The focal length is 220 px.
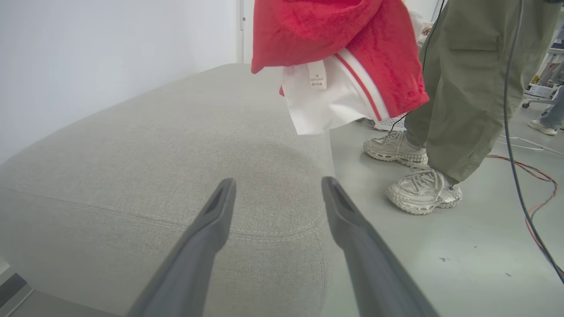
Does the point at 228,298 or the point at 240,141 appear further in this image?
the point at 240,141

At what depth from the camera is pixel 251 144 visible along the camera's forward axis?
1.159 feet

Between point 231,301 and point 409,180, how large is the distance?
28.12 inches

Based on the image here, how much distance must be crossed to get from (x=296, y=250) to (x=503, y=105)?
0.605m

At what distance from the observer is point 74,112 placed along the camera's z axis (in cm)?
53.3

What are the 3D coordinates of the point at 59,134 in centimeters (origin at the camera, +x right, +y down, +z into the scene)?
(-38.4, -5.7, 34.8)

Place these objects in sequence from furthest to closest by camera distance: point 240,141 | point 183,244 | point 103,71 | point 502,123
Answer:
1. point 103,71
2. point 502,123
3. point 240,141
4. point 183,244

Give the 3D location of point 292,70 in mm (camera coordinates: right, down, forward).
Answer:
(11, -116, 256)

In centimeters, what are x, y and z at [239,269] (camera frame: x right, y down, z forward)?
(-5.0, 11.6, 24.3)

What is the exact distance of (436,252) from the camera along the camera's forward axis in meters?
0.604

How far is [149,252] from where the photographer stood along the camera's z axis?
0.810ft

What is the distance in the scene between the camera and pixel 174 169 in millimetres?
295

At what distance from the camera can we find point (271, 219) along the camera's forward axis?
0.842ft

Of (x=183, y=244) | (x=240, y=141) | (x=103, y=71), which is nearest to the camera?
(x=183, y=244)

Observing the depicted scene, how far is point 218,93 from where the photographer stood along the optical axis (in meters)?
0.550

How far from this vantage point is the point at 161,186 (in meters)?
0.273

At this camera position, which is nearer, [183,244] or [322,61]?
[183,244]

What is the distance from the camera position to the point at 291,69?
25.7 centimetres

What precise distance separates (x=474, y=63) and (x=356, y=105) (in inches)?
19.64

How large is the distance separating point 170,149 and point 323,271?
27.8cm

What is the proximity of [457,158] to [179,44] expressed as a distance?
42.01 inches

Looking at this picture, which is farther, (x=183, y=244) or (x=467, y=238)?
(x=467, y=238)

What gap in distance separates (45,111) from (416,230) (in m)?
1.044
